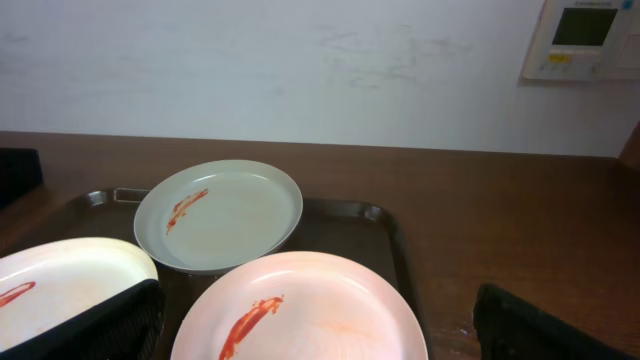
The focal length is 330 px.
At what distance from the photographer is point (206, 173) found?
0.439 meters

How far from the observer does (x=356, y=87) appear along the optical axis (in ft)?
1.897

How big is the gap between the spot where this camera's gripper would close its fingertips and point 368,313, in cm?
20.6

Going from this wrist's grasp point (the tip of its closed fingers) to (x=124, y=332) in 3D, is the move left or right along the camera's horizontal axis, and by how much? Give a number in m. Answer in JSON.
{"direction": "left", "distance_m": 0.046}

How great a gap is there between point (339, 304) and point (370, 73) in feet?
1.350

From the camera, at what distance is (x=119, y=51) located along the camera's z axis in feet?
1.839

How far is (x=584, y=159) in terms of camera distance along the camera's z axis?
2.006 ft

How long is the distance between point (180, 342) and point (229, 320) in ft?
0.147

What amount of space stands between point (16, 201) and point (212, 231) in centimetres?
28.9

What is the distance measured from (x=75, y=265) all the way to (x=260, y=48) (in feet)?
1.349

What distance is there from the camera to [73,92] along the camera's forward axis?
0.599 metres

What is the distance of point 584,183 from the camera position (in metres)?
0.527

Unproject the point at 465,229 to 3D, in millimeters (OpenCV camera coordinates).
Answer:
(188, 64, 408)

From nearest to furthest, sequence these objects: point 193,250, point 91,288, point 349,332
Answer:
point 349,332 < point 91,288 < point 193,250

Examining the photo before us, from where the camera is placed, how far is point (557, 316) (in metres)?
0.296

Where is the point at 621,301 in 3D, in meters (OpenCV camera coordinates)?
(0.296, 0.119, 0.314)

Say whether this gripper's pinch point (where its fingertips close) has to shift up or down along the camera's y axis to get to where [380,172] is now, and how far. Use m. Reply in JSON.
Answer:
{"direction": "up", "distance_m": 0.045}

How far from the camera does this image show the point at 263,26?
0.534m

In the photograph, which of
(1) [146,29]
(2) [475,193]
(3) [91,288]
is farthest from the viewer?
(1) [146,29]

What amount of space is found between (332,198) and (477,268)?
7.96 inches

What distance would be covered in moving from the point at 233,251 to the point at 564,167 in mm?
589

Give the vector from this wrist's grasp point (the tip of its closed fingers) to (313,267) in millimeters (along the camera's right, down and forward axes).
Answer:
(-3, 51, 218)

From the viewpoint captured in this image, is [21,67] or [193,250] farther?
[21,67]

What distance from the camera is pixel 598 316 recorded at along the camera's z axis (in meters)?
0.297

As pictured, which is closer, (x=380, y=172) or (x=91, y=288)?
(x=91, y=288)

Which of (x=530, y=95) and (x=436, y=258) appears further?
(x=530, y=95)

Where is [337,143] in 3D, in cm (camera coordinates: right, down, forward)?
(4.0, -6.9, 63.3)
